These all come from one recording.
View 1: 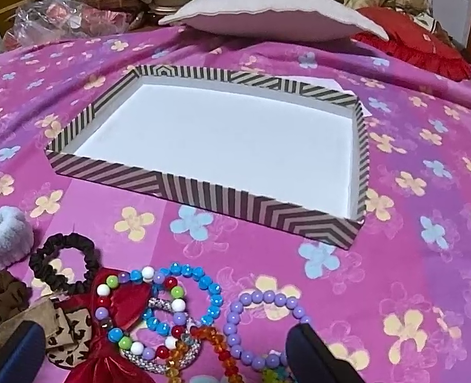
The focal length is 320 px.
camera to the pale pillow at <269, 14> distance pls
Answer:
0.515m
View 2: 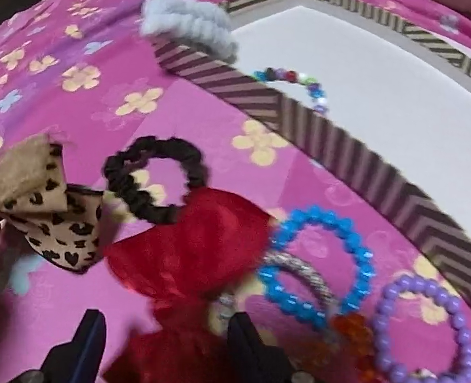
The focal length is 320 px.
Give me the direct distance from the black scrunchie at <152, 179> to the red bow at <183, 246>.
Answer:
0.073m
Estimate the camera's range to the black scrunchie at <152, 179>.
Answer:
0.195m
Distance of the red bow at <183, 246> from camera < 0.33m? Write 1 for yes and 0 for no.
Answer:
1
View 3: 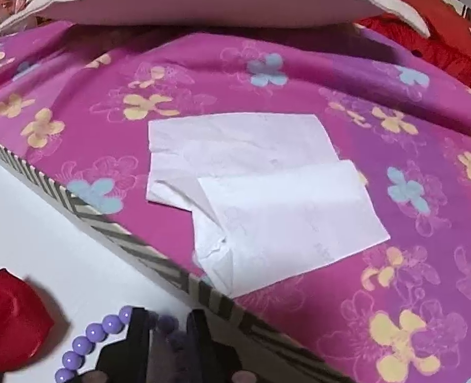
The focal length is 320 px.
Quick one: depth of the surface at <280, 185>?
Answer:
0.191m
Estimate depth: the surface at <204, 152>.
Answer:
0.209m
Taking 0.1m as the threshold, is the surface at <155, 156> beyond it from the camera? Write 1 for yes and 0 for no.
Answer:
1
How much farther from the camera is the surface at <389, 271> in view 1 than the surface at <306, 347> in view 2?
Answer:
0.120m
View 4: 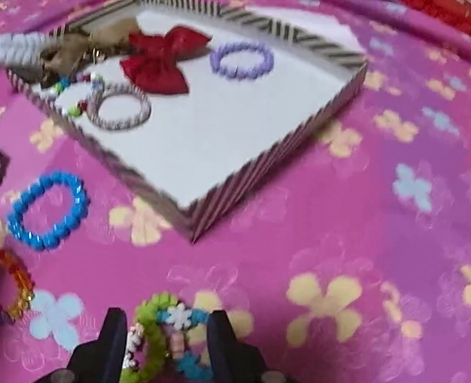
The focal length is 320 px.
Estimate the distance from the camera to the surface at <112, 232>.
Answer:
0.183m
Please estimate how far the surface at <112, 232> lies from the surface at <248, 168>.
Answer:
0.092m
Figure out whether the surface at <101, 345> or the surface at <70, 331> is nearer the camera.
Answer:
the surface at <101, 345>
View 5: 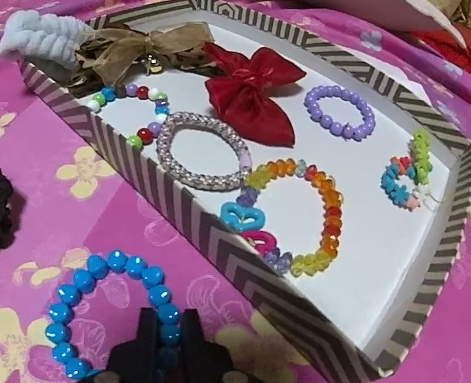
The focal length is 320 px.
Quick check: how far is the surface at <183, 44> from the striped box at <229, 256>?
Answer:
0.191m
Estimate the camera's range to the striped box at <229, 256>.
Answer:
0.122m
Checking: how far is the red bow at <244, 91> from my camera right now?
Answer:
0.212m
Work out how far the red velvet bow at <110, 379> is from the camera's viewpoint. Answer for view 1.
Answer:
0.166m
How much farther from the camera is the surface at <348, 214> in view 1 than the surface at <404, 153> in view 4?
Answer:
0.054m
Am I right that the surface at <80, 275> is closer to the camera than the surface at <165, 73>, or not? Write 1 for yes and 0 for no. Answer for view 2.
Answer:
1
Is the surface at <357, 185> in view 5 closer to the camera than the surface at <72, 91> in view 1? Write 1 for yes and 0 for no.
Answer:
1
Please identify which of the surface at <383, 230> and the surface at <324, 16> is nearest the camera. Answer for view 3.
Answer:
the surface at <383, 230>
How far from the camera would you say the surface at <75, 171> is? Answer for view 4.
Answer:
0.215m
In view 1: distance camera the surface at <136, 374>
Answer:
0.171m
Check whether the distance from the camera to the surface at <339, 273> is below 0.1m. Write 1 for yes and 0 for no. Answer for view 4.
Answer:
0
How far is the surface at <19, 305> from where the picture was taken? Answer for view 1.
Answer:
0.197m
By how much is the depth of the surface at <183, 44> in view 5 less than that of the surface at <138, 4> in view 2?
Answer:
0.135m
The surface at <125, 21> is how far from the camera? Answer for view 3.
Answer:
0.301m
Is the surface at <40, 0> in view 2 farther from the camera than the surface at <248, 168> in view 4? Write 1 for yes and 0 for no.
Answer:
1
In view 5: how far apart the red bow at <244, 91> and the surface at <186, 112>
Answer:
0.044m
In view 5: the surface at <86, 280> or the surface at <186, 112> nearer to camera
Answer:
the surface at <86, 280>
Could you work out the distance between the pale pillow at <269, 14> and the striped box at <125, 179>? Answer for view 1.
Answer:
0.425m
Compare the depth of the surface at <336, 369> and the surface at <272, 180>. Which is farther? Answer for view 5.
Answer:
the surface at <272, 180>
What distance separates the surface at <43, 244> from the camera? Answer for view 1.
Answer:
0.257m
